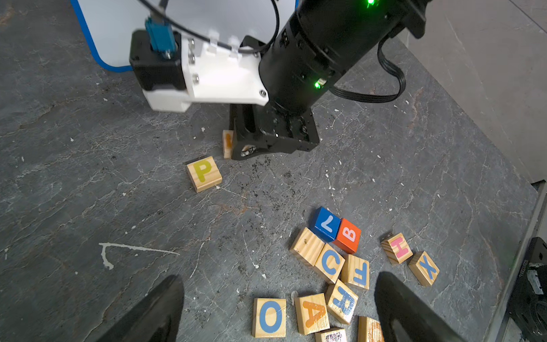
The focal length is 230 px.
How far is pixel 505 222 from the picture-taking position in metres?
0.421

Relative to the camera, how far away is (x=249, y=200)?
0.277 meters

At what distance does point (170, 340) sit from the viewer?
0.295 feet

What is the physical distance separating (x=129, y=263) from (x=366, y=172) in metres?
0.326

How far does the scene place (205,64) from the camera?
158mm

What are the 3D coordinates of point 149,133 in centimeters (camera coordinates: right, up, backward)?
(-14.7, 4.2, -27.1)

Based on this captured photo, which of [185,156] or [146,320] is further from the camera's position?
[185,156]

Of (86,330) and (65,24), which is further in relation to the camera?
(65,24)

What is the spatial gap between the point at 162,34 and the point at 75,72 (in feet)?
0.689

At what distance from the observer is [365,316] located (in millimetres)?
265

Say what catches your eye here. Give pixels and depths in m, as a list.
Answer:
- block (311, 313): 0.234 m

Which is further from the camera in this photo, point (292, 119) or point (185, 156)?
point (185, 156)

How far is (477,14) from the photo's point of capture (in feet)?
1.736

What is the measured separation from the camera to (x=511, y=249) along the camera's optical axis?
394 millimetres

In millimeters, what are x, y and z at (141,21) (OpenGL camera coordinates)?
(-151, 161, -258)

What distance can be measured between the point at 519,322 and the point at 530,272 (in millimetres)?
89

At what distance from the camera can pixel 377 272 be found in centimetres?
29.2

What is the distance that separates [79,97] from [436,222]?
0.520m
